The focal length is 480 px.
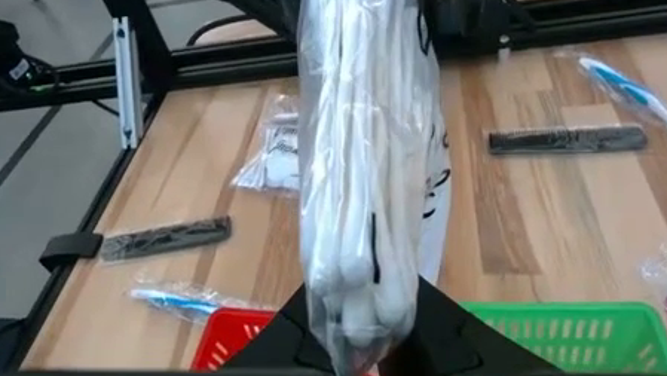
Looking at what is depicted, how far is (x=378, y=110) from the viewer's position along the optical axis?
7.9 cm

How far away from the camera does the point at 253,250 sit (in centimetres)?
41.4

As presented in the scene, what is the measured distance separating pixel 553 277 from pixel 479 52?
0.282 meters

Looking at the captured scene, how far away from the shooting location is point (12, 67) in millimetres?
646

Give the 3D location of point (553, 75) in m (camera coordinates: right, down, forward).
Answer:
(0.221, -0.114, 0.496)

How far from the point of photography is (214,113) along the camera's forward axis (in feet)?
1.860

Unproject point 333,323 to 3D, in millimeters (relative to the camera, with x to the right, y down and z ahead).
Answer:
(0, 19, 68)

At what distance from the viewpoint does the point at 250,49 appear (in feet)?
2.039

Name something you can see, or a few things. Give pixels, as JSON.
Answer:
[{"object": "clear sachet", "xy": [351, 144]}]

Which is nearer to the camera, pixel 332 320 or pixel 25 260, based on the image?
pixel 332 320

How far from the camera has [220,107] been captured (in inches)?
22.63

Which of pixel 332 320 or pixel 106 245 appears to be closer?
pixel 332 320

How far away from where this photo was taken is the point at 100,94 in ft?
2.110

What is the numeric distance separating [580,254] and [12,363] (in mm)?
449

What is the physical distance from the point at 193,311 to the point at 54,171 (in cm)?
192.4

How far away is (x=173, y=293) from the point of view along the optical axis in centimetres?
39.7

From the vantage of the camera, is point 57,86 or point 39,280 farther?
point 39,280

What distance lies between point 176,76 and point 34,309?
32.8 cm
